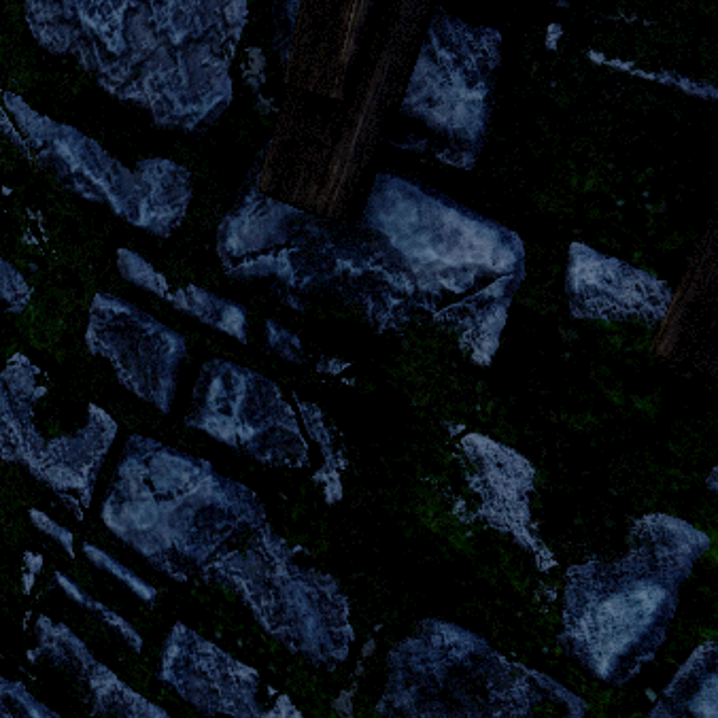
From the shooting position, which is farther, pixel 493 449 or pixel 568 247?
pixel 493 449

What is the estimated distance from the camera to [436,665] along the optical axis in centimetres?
166

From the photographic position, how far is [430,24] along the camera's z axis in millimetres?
1448

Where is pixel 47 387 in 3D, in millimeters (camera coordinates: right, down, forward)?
(-961, 80, 2102)

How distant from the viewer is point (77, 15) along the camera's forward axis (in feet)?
6.15

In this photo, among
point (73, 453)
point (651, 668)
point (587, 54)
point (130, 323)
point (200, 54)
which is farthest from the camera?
point (73, 453)

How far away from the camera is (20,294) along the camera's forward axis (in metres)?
2.11

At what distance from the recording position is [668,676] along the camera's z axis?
4.72ft

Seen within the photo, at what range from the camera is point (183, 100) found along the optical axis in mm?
1753

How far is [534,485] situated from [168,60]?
1418 millimetres

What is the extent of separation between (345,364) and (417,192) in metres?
0.45

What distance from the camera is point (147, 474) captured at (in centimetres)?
197

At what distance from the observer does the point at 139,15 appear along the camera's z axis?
178 centimetres

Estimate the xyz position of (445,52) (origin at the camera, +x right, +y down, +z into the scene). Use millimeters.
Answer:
(190, -681, 1443)

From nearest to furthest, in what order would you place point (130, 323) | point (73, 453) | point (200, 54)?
point (200, 54) < point (130, 323) < point (73, 453)

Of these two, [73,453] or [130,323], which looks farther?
[73,453]

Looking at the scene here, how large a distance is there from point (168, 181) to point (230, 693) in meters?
1.40

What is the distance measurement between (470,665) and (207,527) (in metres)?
0.76

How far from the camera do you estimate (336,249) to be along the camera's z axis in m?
1.62

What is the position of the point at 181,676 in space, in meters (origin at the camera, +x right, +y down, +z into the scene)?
(-0.50, 0.88, 2.00)

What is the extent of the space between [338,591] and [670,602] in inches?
29.5

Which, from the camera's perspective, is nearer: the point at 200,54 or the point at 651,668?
the point at 651,668

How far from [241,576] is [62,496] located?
0.67m
